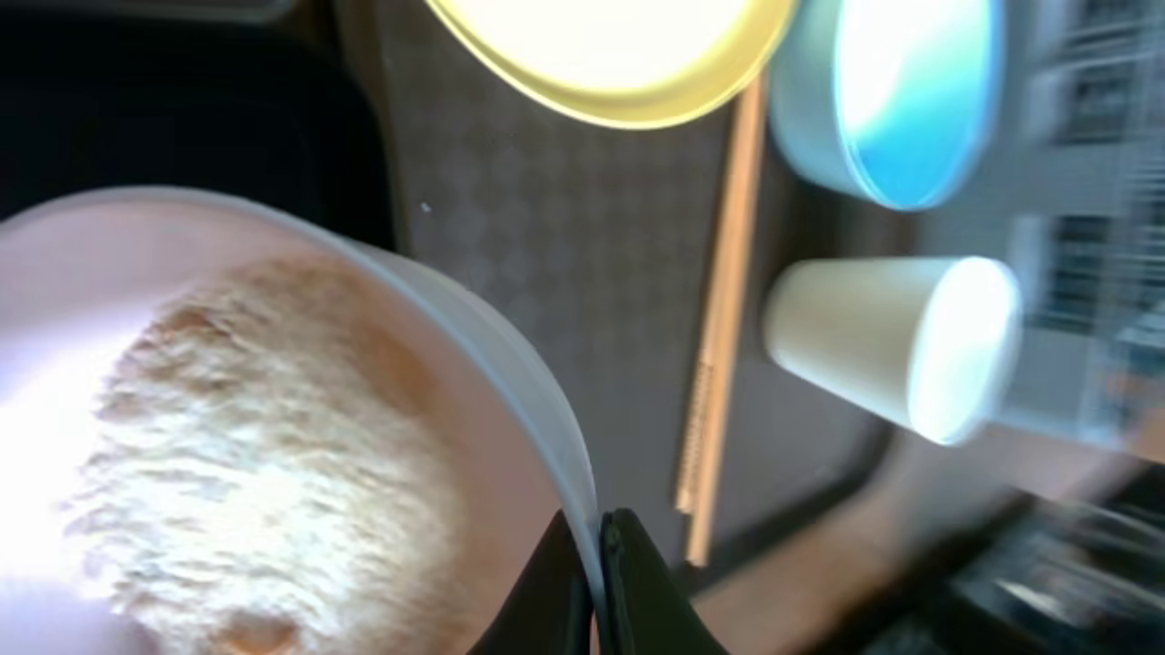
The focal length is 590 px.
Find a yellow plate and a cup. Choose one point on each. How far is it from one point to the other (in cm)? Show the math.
Yellow plate: at (641, 71), depth: about 22.2 cm
Cup: at (892, 330), depth: about 22.7 cm
Gap in the image plane: about 13.7 cm
Depth gap = 22.7 - 22.2 = 0.5 cm
Straight-line distance = sqrt(gap in the image plane^2 + depth gap^2) = sqrt(13.7^2 + 0.5^2) = 13.7 cm
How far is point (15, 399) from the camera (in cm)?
11.2
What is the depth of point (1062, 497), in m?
0.60
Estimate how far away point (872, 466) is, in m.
0.38
